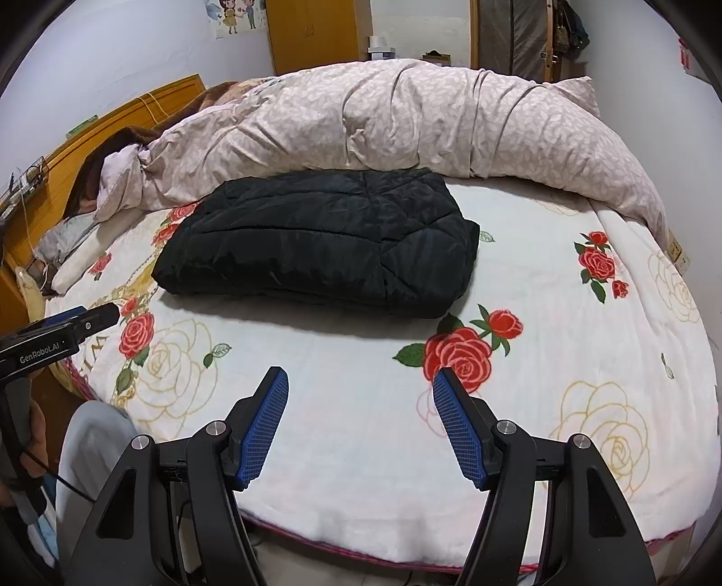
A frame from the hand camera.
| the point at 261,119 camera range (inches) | 22.3 |
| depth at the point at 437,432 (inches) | 10.0 |
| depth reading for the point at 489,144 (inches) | 18.5 |
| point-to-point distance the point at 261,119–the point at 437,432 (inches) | 29.6 |
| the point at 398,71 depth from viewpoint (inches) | 20.5 |
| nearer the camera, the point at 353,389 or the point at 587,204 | point at 353,389 |
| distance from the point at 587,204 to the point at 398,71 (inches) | 22.3 |
